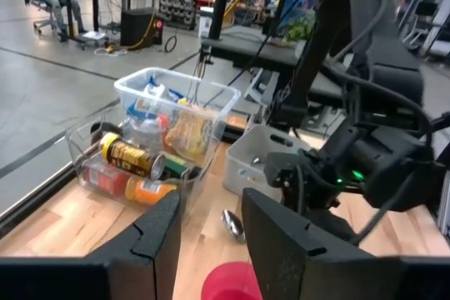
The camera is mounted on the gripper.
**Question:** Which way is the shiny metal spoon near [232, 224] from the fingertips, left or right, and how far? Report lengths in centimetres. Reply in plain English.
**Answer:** Laterally, the shiny metal spoon near [232, 224] lies away from the gripper tips by 6.8 centimetres to the right.

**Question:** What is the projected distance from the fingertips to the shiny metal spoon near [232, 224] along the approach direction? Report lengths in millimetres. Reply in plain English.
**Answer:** Looking down the gripper's axis, the fingertips are behind the shiny metal spoon near [232, 224] by 309 millimetres.

